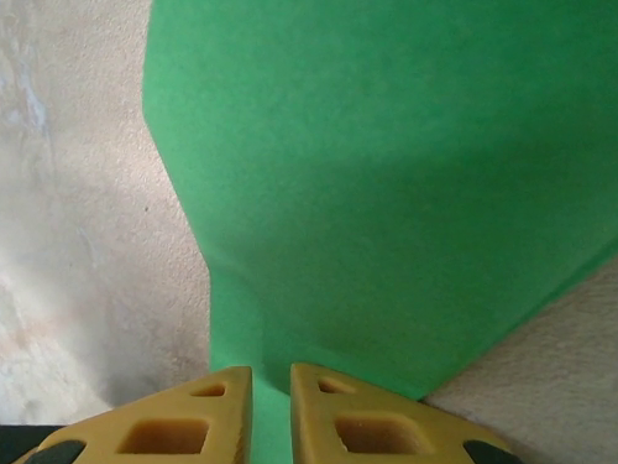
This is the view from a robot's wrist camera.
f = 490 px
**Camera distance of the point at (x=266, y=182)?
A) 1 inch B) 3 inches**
B

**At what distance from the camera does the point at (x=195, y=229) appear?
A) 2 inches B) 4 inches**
B

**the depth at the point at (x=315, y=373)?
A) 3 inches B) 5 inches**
A

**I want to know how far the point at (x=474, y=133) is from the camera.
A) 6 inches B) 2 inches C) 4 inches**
B

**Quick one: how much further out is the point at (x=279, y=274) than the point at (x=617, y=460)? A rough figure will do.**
1 inch

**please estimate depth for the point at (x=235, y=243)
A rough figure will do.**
4 inches

